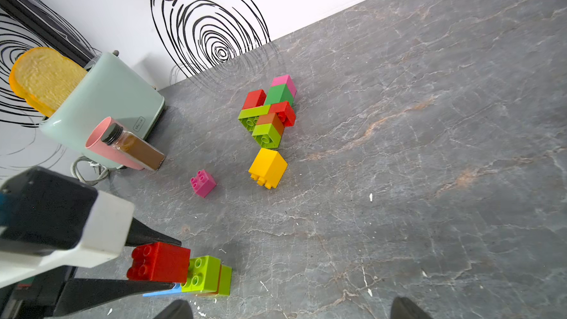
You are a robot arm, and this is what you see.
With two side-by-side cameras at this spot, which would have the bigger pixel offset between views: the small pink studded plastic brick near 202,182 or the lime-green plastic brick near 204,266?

the lime-green plastic brick

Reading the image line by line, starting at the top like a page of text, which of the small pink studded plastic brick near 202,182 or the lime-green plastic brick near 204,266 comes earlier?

the small pink studded plastic brick

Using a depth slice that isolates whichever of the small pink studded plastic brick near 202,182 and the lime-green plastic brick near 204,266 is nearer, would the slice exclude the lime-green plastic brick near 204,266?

no

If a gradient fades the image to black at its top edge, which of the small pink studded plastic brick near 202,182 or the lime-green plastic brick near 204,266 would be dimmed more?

the small pink studded plastic brick

